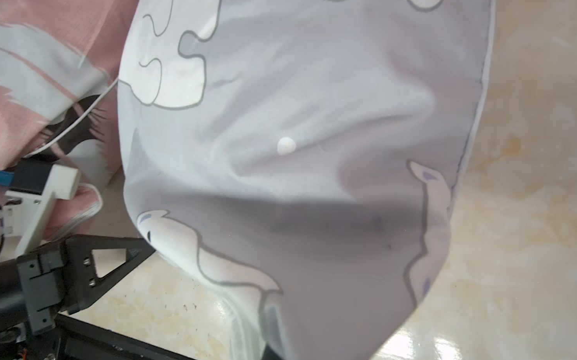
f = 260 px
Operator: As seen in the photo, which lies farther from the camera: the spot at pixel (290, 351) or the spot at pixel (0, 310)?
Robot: The spot at pixel (0, 310).
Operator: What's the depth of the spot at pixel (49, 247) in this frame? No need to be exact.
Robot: About 26 centimetres.
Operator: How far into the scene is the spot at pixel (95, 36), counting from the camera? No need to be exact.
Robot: About 27 centimetres.
